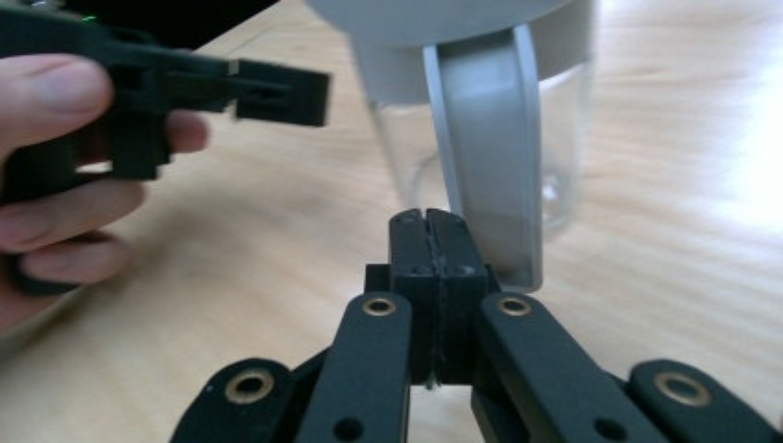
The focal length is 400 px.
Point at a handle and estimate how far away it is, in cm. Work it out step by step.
Location: (482, 78)
Edges: (444, 171), (540, 155)
Size in pixels = √((540 − 444)² + (171 − 155)²) = 97 px
Real size ≈ 2.3 cm
Depth = focal length × real size ÷ size in pixels = 400 × 2.3 ÷ 97 = 9.5 cm
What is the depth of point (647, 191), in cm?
15.9
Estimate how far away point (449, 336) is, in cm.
7.9
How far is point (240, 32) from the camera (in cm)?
47.1
